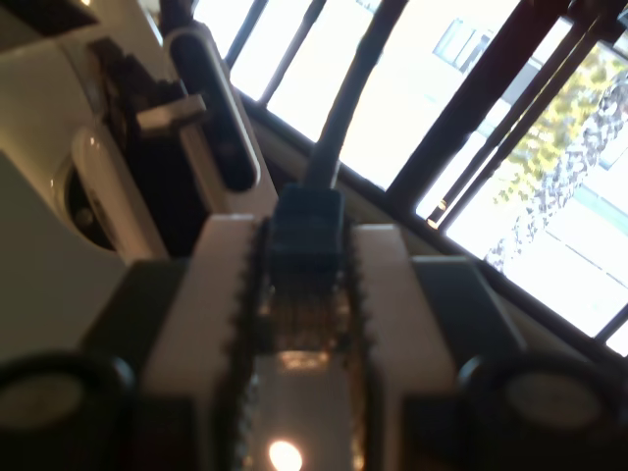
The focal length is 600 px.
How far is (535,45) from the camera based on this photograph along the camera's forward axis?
280.8 centimetres

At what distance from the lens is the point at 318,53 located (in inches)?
131.82

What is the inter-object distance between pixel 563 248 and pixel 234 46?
2155mm

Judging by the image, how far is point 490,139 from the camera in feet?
9.97

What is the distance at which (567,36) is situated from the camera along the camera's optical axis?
2743mm

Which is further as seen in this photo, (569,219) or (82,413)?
(569,219)

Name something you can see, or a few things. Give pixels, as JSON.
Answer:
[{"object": "cable", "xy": [339, 109]}]

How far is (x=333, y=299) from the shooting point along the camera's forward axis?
101 millimetres

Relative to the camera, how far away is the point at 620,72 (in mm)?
2819

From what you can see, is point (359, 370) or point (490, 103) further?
point (490, 103)

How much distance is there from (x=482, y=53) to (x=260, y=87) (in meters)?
1.24

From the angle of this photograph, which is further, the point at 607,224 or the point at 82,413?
the point at 607,224

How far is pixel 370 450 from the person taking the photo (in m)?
0.07

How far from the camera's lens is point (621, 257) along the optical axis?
10.492 ft

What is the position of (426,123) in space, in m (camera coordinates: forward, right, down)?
(3.221, 0.617, -0.626)

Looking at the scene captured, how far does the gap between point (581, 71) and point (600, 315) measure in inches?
52.20

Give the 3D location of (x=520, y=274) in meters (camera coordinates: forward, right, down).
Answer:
(3.355, 1.168, 0.194)
